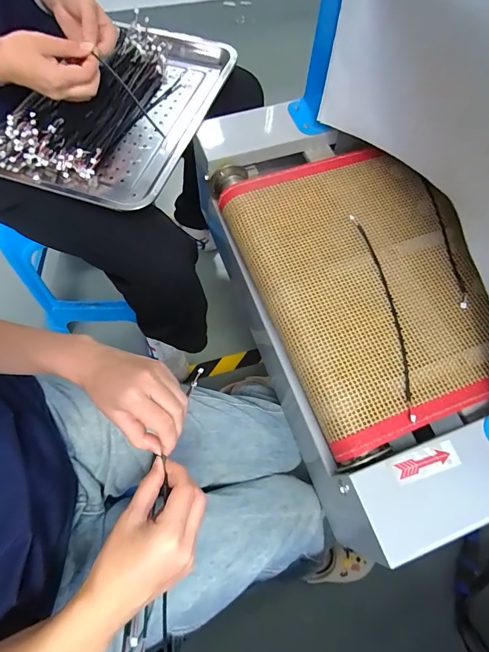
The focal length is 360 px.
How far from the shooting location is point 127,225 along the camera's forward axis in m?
0.549

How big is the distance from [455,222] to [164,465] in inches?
18.25

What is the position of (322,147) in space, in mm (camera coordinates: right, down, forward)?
(125, -284, 578)

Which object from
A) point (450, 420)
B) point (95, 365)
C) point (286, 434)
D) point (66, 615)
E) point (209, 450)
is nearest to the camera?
point (66, 615)

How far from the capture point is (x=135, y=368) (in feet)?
1.070

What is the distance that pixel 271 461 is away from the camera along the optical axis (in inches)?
20.50

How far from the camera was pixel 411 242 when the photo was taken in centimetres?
49.3

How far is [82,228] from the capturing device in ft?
1.831

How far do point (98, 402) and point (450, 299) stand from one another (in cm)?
42.8

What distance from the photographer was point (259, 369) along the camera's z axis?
40.26 inches

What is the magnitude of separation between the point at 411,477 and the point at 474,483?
0.219 feet

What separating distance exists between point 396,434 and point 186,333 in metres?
0.517

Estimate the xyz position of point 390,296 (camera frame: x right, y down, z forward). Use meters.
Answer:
(0.185, -0.037, 0.462)

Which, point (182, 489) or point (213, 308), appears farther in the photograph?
point (213, 308)

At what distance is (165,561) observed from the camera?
0.271 metres

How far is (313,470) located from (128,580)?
1.179 ft

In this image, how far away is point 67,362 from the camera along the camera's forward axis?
0.342 metres

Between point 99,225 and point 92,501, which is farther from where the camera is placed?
point 99,225

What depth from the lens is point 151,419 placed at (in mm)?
307

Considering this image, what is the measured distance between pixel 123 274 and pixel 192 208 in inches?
17.88

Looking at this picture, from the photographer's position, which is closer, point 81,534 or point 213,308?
point 81,534

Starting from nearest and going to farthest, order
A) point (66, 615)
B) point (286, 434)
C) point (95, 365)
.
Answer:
point (66, 615)
point (95, 365)
point (286, 434)

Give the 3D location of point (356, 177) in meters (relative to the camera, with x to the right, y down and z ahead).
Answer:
(0.163, -0.216, 0.532)
